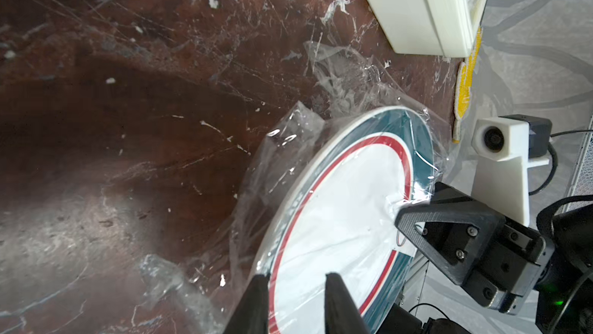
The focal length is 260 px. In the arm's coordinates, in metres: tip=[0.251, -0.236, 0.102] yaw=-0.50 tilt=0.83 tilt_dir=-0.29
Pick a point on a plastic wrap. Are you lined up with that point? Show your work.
Plastic wrap: at (339, 210)
Spot straight below the gripper: (187, 199)
Gap right in the picture ≈ 0.066 m
Gap up in the picture ≈ -0.010 m
Picture right, in the arm's axes = (cos(yaw), sin(yaw)) = (cos(-0.50), sin(-0.50)) = (0.878, -0.479)
Picture up, in the arm's axes = (-sin(yaw), cos(yaw)) = (0.479, 0.878)
Move = gap right × picture right + gap up × picture up = 0.066 × (0.878, -0.479) + (-0.010) × (0.479, 0.878) = (0.053, -0.040) m
Target = tip + move = (0.251, -0.236) + (0.053, -0.040) = (0.304, -0.276) m
Distance to move = √(0.053² + (-0.040)²) = 0.066 m
Lined up (within 0.02 m)? 0.066 ≥ 0.02, so no
